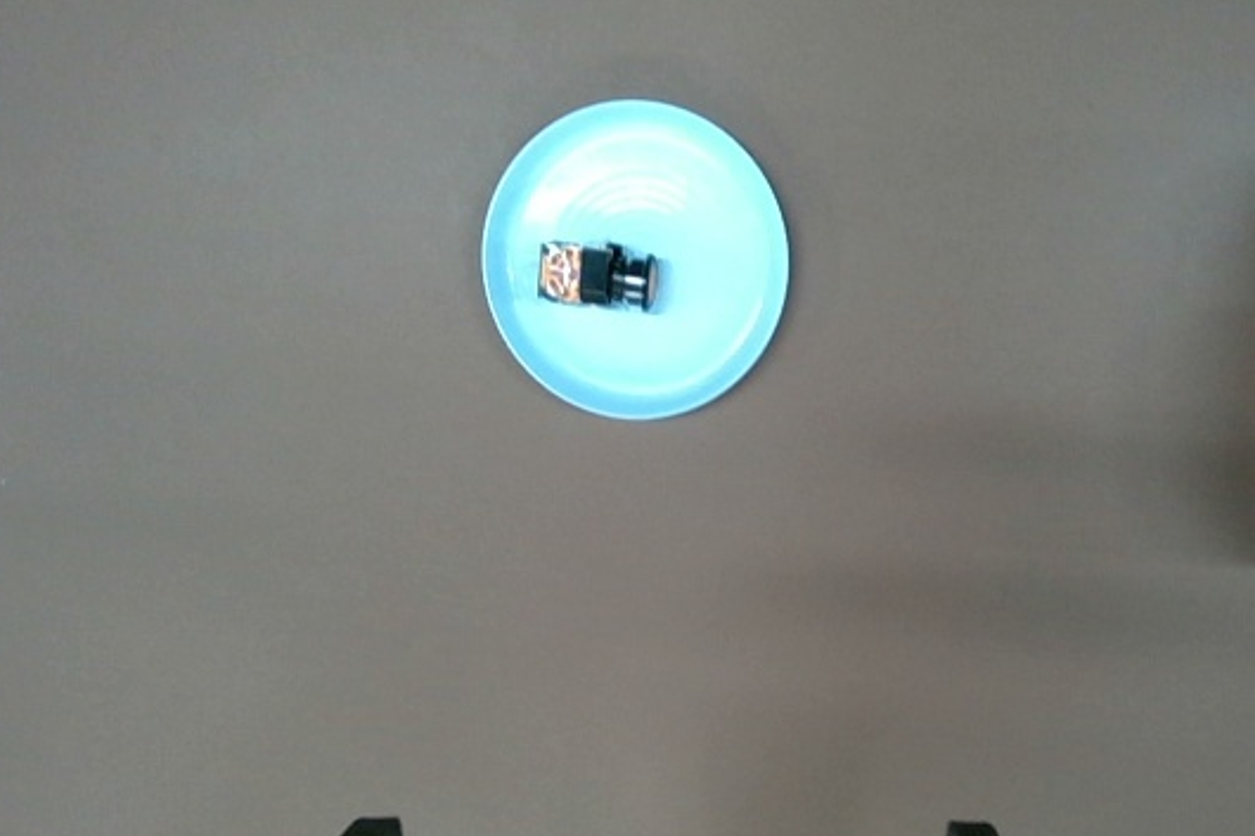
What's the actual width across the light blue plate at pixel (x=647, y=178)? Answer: Close to 183 mm.
